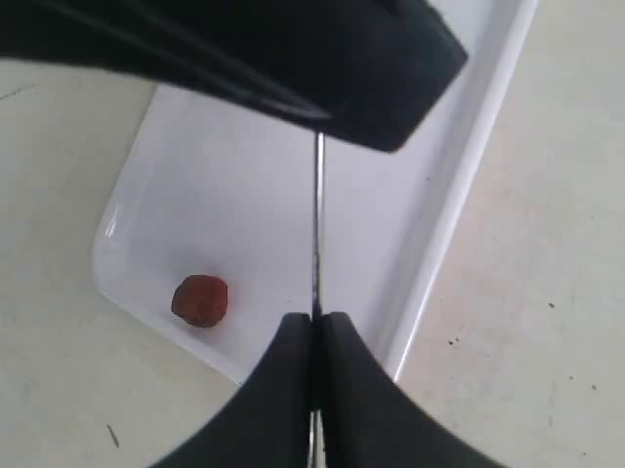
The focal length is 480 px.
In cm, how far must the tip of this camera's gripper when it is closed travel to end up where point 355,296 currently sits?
8.0

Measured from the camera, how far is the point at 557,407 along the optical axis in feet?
0.511

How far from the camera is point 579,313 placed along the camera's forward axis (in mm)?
159

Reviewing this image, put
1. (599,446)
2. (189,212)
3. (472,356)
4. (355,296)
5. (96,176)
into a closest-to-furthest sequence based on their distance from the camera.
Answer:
(599,446), (472,356), (355,296), (189,212), (96,176)

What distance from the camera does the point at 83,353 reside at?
0.273 meters

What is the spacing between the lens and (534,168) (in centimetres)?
17.6

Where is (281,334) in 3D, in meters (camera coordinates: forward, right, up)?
(0.103, -0.006, -0.026)

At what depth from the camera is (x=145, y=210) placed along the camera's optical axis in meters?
0.274

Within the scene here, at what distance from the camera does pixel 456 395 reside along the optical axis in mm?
171

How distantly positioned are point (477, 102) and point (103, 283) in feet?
0.704

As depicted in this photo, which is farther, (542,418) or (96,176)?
(96,176)

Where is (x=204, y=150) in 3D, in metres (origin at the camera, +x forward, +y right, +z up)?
(0.262, -0.058, 0.035)

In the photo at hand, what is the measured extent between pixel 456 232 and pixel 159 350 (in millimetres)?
158

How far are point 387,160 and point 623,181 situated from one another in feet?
0.277

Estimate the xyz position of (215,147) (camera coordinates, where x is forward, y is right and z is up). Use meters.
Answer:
(0.258, -0.051, 0.036)

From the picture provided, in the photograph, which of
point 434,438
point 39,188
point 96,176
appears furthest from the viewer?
point 39,188

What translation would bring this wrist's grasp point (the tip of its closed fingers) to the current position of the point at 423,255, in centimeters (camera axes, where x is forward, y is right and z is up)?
(6.4, 4.1, 1.8)

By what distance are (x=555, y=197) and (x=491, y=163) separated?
0.026m

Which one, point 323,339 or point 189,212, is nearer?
point 323,339

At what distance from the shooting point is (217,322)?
0.223 meters

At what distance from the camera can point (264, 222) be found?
23.0 cm

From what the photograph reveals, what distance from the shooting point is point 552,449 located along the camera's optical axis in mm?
154

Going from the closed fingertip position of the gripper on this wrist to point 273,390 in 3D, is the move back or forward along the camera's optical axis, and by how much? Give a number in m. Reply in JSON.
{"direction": "back", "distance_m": 0.038}

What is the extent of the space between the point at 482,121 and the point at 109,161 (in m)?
0.225

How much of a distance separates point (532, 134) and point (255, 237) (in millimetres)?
127

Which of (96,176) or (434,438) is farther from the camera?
(96,176)

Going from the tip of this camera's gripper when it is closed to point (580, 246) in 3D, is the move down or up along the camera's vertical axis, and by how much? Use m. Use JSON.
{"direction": "up", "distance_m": 0.023}
